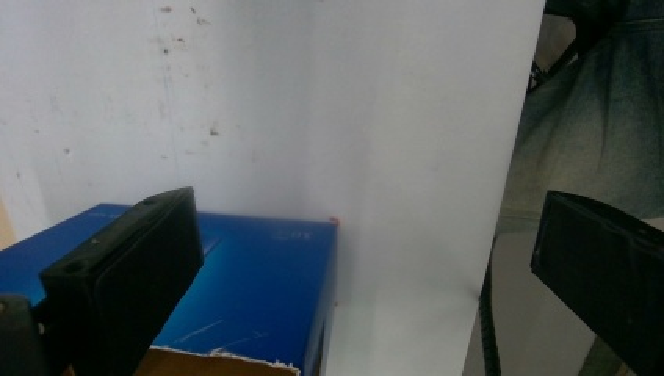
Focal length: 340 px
Distance of point (x=605, y=152) from the lens?
Maybe 35.7 centimeters.
what depth is the box at (x=259, y=289) at
Roughly 22.6 centimeters from the viewpoint.
Would you say point (x=379, y=108) is behind point (x=613, y=148), depth-wise, from the camera's view?
No.
Say the depth of point (x=608, y=113).
It's 35.1 centimeters away.
In terms of distance to the camera, which is greater: point (x=509, y=351) or point (x=509, y=119)?
I think point (x=509, y=351).
Give the depth of point (x=144, y=182) relative to the camera.
About 33.0 centimeters from the camera.
